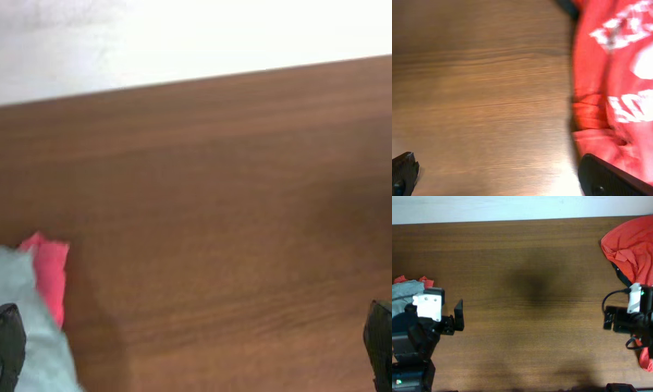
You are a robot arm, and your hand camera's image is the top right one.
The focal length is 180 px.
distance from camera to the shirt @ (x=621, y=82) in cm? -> 25.1cm.
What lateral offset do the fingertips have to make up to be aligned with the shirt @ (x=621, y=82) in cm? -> Right 17.7cm.
